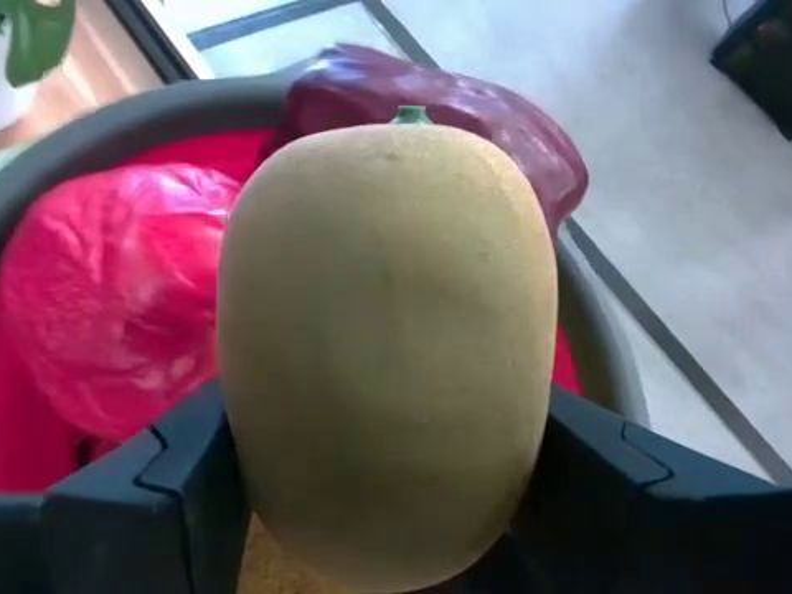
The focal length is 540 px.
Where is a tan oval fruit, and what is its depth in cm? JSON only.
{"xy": [386, 330], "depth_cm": 6.5}
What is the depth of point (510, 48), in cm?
191.0
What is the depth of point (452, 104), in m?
0.127
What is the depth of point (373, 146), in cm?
6.9
